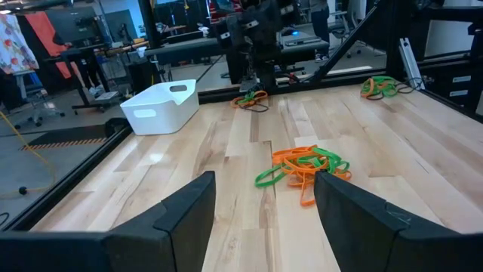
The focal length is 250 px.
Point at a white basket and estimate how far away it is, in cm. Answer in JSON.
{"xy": [160, 109], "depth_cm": 55.2}
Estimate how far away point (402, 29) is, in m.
0.635
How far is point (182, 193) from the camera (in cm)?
8.2
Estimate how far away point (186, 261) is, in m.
0.070
